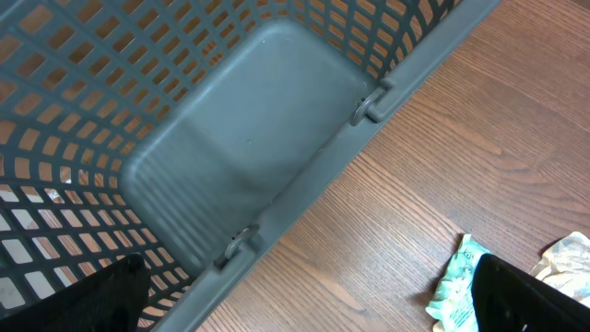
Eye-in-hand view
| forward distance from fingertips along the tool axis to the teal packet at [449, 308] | 16.6 centimeters. |
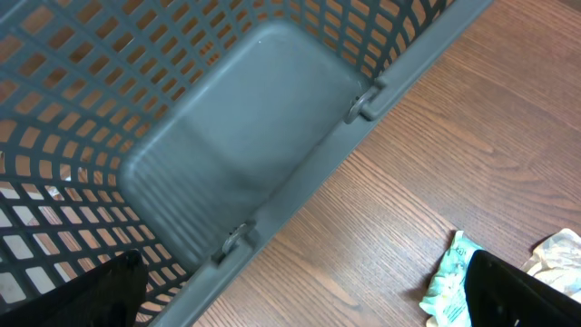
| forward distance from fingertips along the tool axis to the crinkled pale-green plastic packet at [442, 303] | 16.7 centimeters. |
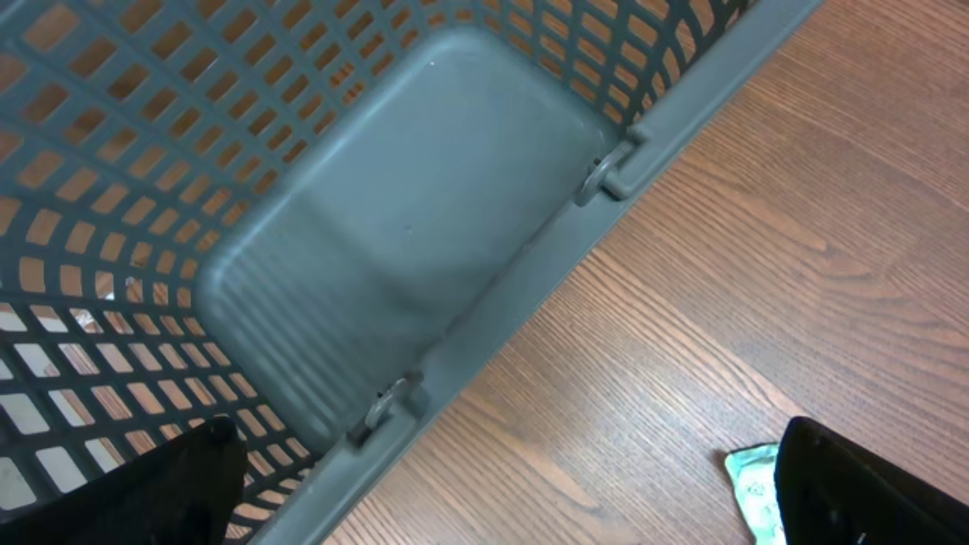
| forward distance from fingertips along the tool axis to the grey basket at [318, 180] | 37.0 centimeters. |
